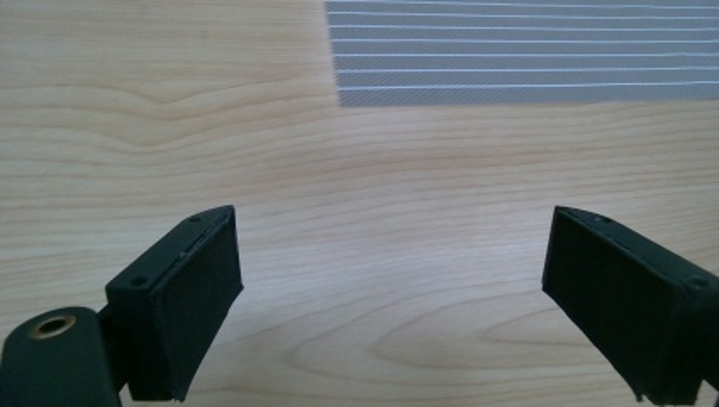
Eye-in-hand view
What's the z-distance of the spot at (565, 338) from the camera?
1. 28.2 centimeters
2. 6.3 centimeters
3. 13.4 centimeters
3.
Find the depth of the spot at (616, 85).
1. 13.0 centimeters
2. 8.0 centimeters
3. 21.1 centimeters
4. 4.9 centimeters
3.
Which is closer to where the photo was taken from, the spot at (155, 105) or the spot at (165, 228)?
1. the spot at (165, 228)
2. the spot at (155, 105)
1.
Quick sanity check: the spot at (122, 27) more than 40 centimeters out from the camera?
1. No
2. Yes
1.
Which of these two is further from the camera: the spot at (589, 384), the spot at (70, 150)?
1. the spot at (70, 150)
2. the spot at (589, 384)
1.
